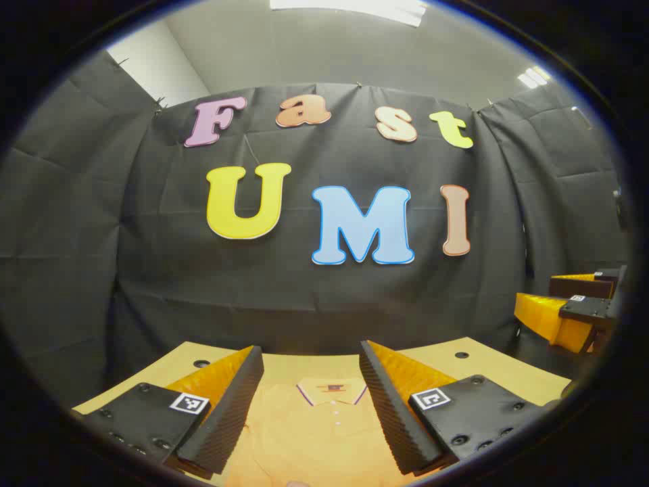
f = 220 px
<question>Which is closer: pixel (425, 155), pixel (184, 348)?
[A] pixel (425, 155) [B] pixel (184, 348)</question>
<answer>B</answer>
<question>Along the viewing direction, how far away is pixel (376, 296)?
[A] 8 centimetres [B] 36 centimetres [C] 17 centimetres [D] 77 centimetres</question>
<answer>D</answer>
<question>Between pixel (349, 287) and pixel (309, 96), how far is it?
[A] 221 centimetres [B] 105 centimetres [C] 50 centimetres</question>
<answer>B</answer>
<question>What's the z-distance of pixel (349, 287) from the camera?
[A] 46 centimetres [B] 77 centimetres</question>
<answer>B</answer>
